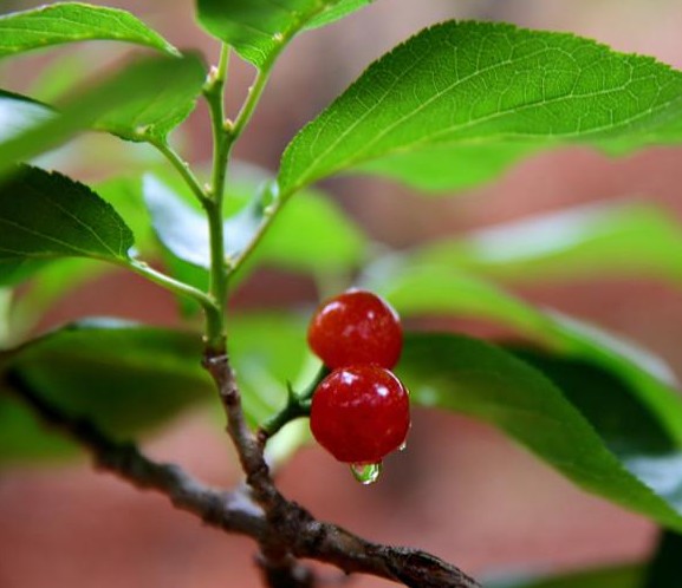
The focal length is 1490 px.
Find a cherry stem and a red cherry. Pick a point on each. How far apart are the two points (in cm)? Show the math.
Cherry stem: at (291, 407), depth ≈ 16.9 cm
Red cherry: at (361, 413), depth ≈ 15.9 cm
Difference in the image plane ≈ 0.8 cm
Depth difference = 16.9 − 15.9 = 1.0 cm
Straight-line distance = √(difference in the image plane² + depth difference²) = √(0.8² + 1.0²) = 1.3 cm
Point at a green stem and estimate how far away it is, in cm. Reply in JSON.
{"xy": [216, 200], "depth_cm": 17.3}
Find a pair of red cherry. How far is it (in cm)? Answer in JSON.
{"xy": [359, 379], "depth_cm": 16.2}
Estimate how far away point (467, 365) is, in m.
0.196
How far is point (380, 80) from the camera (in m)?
0.168
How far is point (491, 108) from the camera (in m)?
0.172
